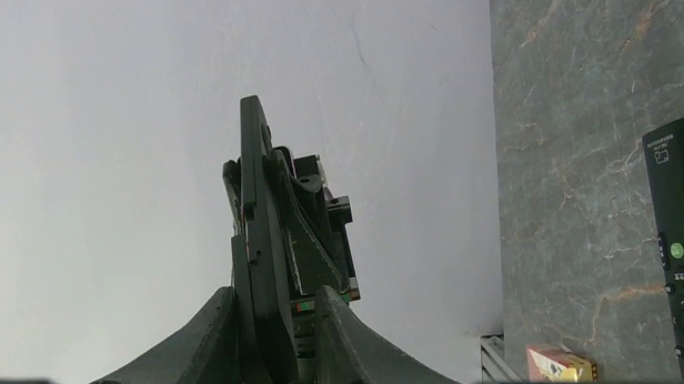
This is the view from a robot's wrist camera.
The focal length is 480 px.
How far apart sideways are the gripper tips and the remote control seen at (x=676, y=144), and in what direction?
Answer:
0.219 meters to the right
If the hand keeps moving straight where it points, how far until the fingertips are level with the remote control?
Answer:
~0.125 meters
